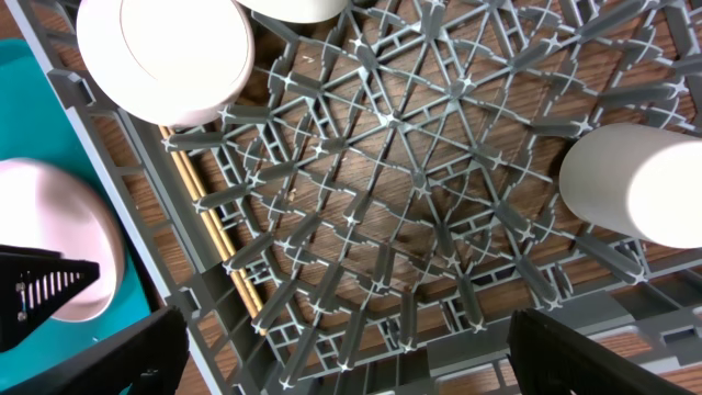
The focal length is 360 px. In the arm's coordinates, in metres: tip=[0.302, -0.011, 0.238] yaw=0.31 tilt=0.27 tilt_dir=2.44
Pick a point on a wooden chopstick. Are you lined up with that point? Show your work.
Wooden chopstick: at (193, 184)
Spot straight below the gripper: (388, 183)
Error right in the picture ≈ -0.182 m
Error up in the picture ≈ -0.004 m
Picture right, in the arm's axes = (cos(yaw), sin(yaw)) = (cos(0.31), sin(0.31)) = (0.952, 0.305)
Picture up, in the arm's axes = (-sin(yaw), cos(yaw)) = (-0.305, 0.952)
Move = error right * picture right + error up * picture up = -0.182 * (0.952, 0.305) + (-0.004) * (-0.305, 0.952) = (-0.172, -0.059) m
New position = tip + move = (0.302, -0.011) + (-0.172, -0.059) = (0.130, -0.070) m
Length of the move = sqrt((-0.172)^2 + (-0.059)^2) = 0.182 m
Lined up (within 0.02 m)? 0.182 >= 0.02, so no
